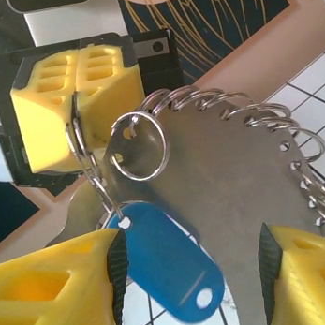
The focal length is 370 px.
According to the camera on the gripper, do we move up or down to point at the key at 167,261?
Down.
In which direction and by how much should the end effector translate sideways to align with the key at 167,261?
Left 0.8 cm.
